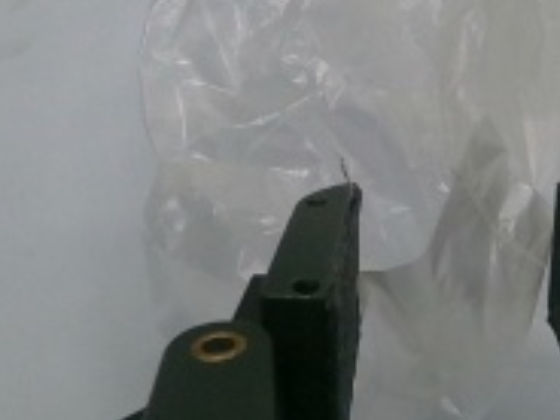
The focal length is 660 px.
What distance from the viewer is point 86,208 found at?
0.591 feet

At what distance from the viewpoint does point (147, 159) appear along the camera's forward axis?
0.615ft

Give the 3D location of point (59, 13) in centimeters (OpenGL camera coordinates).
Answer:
(-7.1, 6.4, -22.9)

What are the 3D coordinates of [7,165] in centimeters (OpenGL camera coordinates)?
(-7.2, 1.2, -19.2)

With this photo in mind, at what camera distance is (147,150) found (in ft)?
0.62

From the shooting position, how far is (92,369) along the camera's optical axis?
0.503 ft

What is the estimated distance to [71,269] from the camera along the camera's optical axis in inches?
6.69

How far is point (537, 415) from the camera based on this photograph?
0.12 meters

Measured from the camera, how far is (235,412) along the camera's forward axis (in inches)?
2.45

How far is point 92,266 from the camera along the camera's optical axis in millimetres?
169

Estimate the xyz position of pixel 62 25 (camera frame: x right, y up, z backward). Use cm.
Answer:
(-6.8, 5.9, -22.5)

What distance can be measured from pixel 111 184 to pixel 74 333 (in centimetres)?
4.3

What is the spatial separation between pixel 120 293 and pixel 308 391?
97 millimetres

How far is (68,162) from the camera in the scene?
0.19 metres
